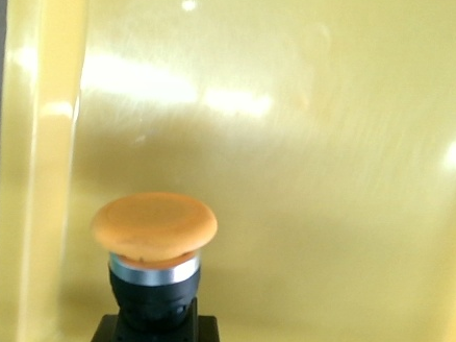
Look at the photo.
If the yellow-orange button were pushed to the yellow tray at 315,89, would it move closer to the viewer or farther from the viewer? Farther.
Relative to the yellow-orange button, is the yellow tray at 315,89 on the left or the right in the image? Right.
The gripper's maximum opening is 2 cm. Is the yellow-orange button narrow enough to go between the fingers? No.
